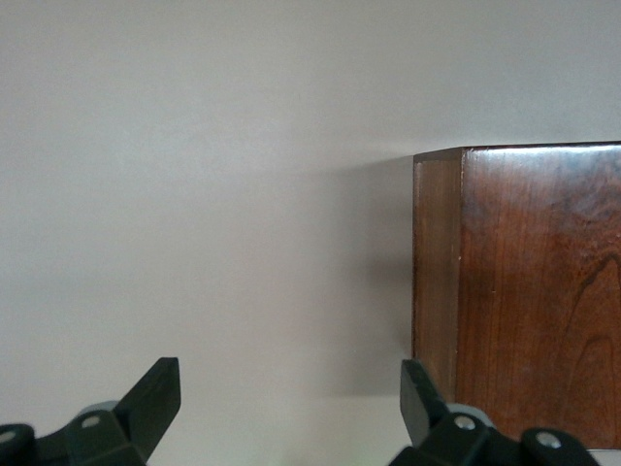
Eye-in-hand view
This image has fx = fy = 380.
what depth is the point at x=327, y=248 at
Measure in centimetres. 60.8 centimetres from the camera.
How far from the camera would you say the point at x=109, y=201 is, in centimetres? I'd say 60.5 centimetres.
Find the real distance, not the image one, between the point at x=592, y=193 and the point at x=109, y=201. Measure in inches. approx 25.7 inches
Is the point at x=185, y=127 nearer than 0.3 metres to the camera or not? no
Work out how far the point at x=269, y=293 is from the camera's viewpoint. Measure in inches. Roughly 24.6 inches from the viewpoint.
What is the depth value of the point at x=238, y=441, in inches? 26.5 inches or so.
